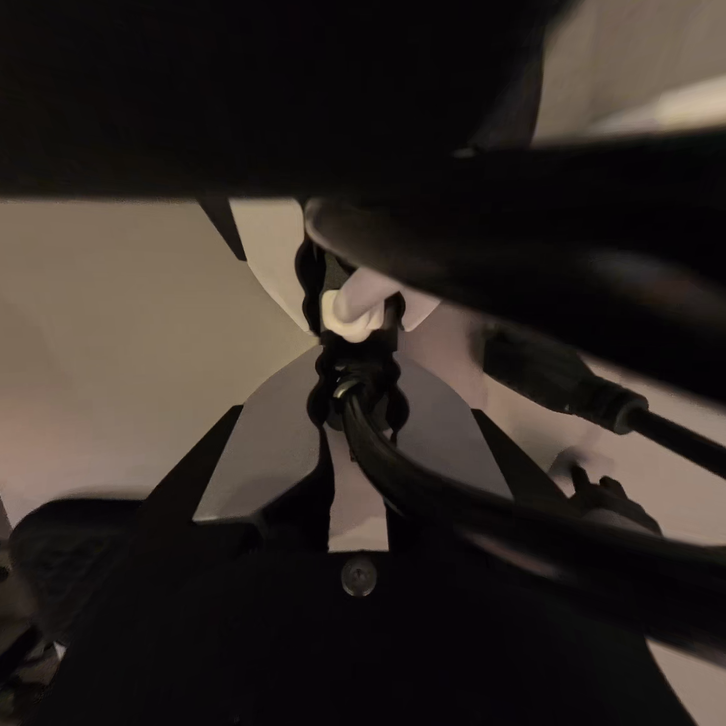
Has the spot at <410, 363> got more than 16 cm of space between it and the camera? Answer yes or no.
No
Camera-to-spot at <96, 516> range?
20.4 cm
What depth would a depth sensor at the camera report for the spot at <159, 428>?
19.9 cm
depth from camera for the spot at <151, 340>
18.4 cm
Say the depth of the spot at <44, 367>.
19.3 cm
